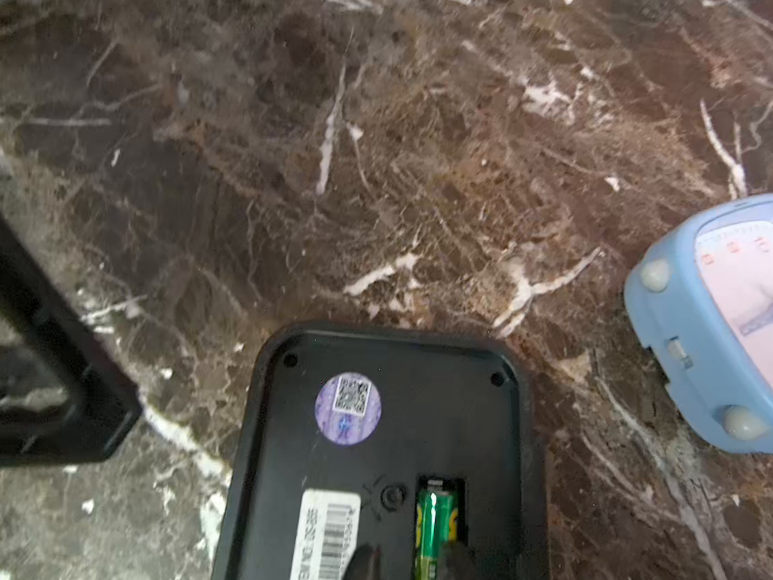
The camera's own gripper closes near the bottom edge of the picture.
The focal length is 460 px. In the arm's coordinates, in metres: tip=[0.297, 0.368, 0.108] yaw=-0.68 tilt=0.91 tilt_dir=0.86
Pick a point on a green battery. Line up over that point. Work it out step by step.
Green battery: pixel (431, 512)
Going straight down, the gripper lands at: (399, 554)
Offset right in the image ~ 0.011 m
Offset up in the image ~ 0.012 m
Image right, in the arm's axes = (cos(yaw), sin(yaw)) = (cos(-0.68), sin(-0.68)) = (0.778, -0.629)
Image up, in the arm's axes = (-sin(yaw), cos(yaw)) = (0.629, 0.778)
Move = offset right * image right + offset up * image up = 0.011 * (0.778, -0.629) + 0.012 * (0.629, 0.778) = (0.016, 0.002) m
Goal = tip + move = (0.297, 0.368) + (0.016, 0.002) = (0.313, 0.370) m
Distance to move = sqrt(0.016**2 + 0.002**2) = 0.016 m
Lined up before the move (within 0.02 m)? 0.016 < 0.02, so yes
